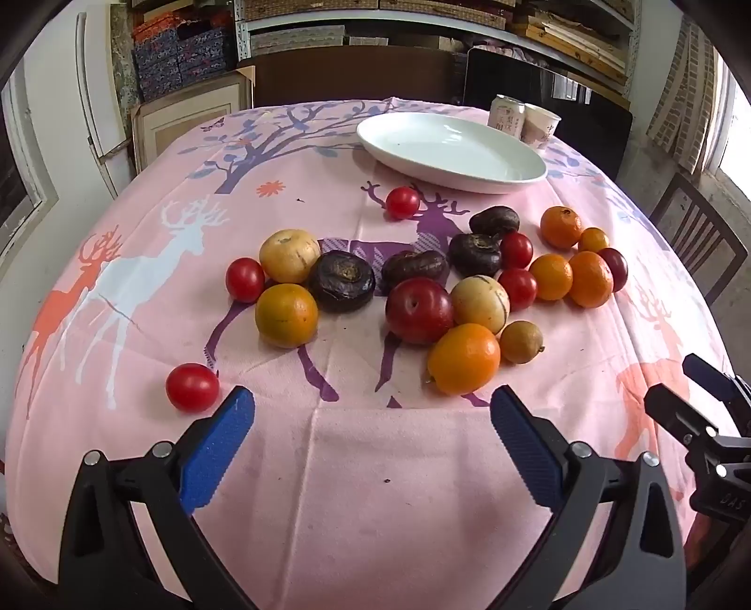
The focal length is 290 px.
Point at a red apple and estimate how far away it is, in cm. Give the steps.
Position in the image: (418, 308)
Edge pixels: (385, 310), (452, 310)
Size in pixels = 452 − 385 = 67 px
Actual size ≈ 3.7 cm
Depth = focal length × actual size / size in pixels = 290 × 3.7 / 67 = 16.0 cm
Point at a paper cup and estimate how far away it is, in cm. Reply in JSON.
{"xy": [540, 121], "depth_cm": 36.2}
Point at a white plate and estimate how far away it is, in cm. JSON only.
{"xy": [447, 151], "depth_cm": 35.2}
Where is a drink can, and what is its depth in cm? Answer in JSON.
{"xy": [507, 110], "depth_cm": 36.5}
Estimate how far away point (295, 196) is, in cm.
26.9
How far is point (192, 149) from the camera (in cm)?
37.7
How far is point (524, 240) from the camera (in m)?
0.206
